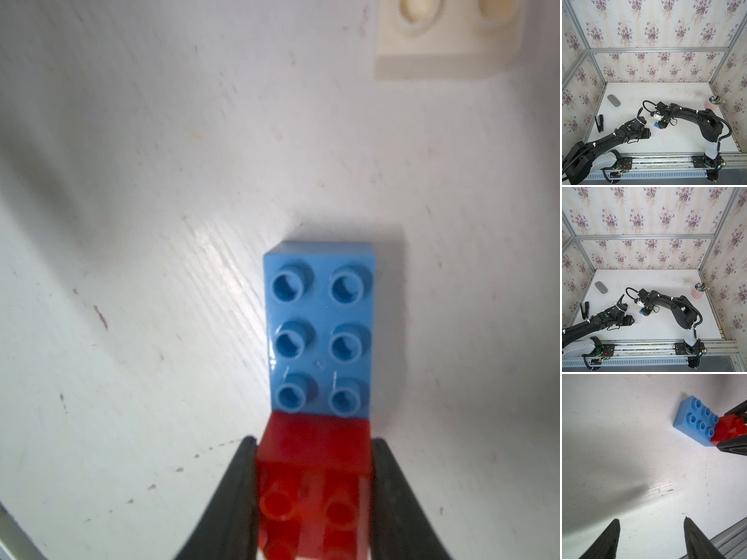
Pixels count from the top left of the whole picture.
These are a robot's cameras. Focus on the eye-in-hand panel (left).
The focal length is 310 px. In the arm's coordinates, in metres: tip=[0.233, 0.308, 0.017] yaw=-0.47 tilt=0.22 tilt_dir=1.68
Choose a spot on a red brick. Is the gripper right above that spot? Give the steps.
Red brick: pixel (313, 465)
Where the gripper would land: (310, 457)
Offset right in the picture ≈ 0.003 m
Offset up in the picture ≈ 0.013 m (measured parallel to the ground, though from here the point appears below the landing spot)
Picture right, in the arm's axes = (cos(yaw), sin(yaw)) = (cos(-0.47), sin(-0.47)) = (0.892, -0.453)
Picture up, in the arm's axes = (-sin(yaw), cos(yaw)) = (0.453, 0.892)
Move = offset right × picture right + offset up × picture up = 0.003 × (0.892, -0.453) + 0.013 × (0.453, 0.892) = (0.009, 0.010) m
Goal = tip + move = (0.233, 0.308) + (0.009, 0.010) = (0.242, 0.318) m
Length of the move = √(0.009² + 0.010²) = 0.013 m
Lined up (within 0.02 m)? 0.013 < 0.02, so yes
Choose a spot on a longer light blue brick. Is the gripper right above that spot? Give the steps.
Longer light blue brick: pixel (321, 329)
Where the gripper would land: (310, 457)
Offset right in the picture ≈ 0.003 m
Offset up in the picture ≈ 0.040 m
Picture right, in the arm's axes = (cos(yaw), sin(yaw)) = (cos(-0.47), sin(-0.47)) = (0.892, -0.453)
Picture up, in the arm's axes = (-sin(yaw), cos(yaw)) = (0.453, 0.892)
Move = offset right × picture right + offset up × picture up = 0.003 × (0.892, -0.453) + 0.040 × (0.453, 0.892) = (0.021, 0.034) m
Goal = tip + move = (0.233, 0.308) + (0.021, 0.034) = (0.254, 0.342) m
Length of the move = √(0.021² + 0.034²) = 0.040 m
Lined up (within 0.02 m)? 0.040 ≥ 0.02, so no
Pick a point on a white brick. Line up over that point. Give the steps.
White brick: pixel (447, 43)
Where the gripper would land: (310, 457)
Offset right in the picture ≈ 0.030 m
Offset up in the picture ≈ 0.104 m
Picture right, in the arm's axes = (cos(yaw), sin(yaw)) = (cos(-0.47), sin(-0.47)) = (0.892, -0.453)
Picture up, in the arm's axes = (-sin(yaw), cos(yaw)) = (0.453, 0.892)
Move = offset right × picture right + offset up × picture up = 0.030 × (0.892, -0.453) + 0.104 × (0.453, 0.892) = (0.074, 0.079) m
Goal = tip + move = (0.233, 0.308) + (0.074, 0.079) = (0.307, 0.387) m
Length of the move = √(0.074² + 0.079²) = 0.108 m
Already lined up (within 0.02 m)? 0.108 ≥ 0.02, so no
